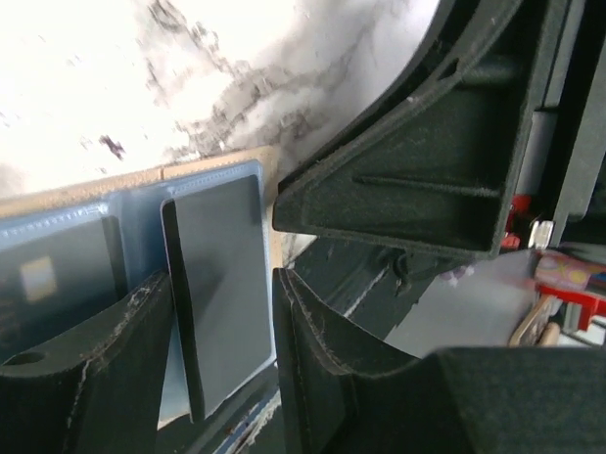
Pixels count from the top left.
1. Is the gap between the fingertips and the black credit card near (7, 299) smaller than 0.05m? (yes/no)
no
